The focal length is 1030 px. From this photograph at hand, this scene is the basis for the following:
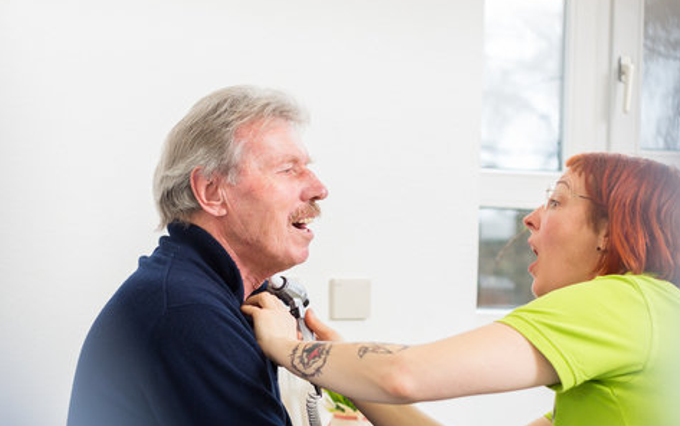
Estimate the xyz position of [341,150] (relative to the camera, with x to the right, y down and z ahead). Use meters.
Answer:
(0.00, -0.13, 2.13)

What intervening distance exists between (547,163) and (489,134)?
6.8 inches

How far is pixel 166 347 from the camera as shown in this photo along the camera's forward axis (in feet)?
4.23

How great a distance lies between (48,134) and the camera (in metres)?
1.72

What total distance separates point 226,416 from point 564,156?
1.72m

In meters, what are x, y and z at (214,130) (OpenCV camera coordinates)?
(-0.18, -0.12, 1.53)

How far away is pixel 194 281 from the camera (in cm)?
138

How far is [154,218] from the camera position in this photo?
1915mm

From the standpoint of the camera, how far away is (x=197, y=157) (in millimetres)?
1518

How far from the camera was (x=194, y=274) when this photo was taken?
4.60ft

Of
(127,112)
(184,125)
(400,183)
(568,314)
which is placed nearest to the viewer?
(568,314)

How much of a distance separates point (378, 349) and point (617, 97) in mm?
1818

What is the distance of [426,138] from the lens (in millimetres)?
2187

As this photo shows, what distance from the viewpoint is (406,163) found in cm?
219

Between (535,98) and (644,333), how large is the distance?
1.68 metres

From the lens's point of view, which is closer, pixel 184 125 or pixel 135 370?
pixel 135 370

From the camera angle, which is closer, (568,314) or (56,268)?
(568,314)

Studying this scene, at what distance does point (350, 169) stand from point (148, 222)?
460 millimetres

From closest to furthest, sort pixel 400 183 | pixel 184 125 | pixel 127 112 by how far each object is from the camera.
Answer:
pixel 184 125 < pixel 127 112 < pixel 400 183

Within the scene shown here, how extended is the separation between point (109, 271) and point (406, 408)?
598 mm

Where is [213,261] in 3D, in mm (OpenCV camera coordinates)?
(-178, 68, 1454)

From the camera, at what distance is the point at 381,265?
2182mm

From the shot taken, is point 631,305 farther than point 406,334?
No
